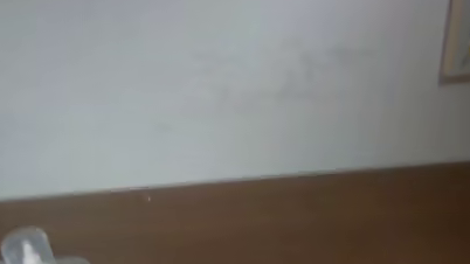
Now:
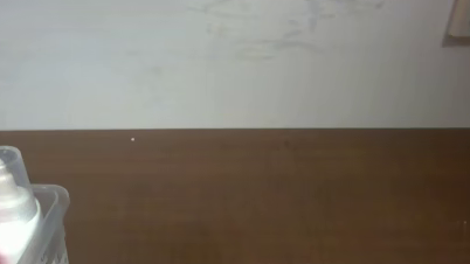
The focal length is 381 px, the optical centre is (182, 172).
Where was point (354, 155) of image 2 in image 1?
[366, 198]
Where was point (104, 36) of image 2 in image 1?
[116, 104]
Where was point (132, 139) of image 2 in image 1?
[149, 198]
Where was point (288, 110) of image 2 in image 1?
[296, 157]
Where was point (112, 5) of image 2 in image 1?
[122, 76]
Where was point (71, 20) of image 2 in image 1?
[85, 92]
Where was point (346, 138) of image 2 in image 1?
[356, 180]
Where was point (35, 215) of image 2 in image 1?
out of view
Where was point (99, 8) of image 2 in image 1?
[110, 80]
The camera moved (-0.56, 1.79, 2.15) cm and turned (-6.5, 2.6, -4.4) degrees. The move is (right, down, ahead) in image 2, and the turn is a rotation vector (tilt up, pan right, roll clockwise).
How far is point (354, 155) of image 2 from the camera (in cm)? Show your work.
In image 1: (366, 198)
Lens distortion: small
Corrected for the turn = (366, 198) rotated by (6.5, -2.6, 4.4) degrees = (344, 168)
Disparity in y = 168 - 155 = 13 px
Pixels from centre = 168 - 172 = -4 px
Depth = (focal length * move down - pixels from centre * move ahead) / disparity = (381 * 1.79 - (-4) * 2.15) / 13 = (681.99 - (-8.6)) / 13 = 690.59 / 13 = 53.1 cm
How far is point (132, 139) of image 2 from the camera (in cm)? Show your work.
In image 1: (149, 198)
Lens distortion: small
Corrected for the turn = (149, 198) rotated by (6.5, -2.6, 4.4) degrees = (131, 151)
Disparity in y = 151 - 139 = 12 px
Pixels from centre = 151 - 172 = -21 px
Depth = (focal length * move down - pixels from centre * move ahead) / disparity = (381 * 1.79 - (-21) * 2.15) / 12 = (681.99 - (-45.15)) / 12 = 727.14 / 12 = 60.6 cm
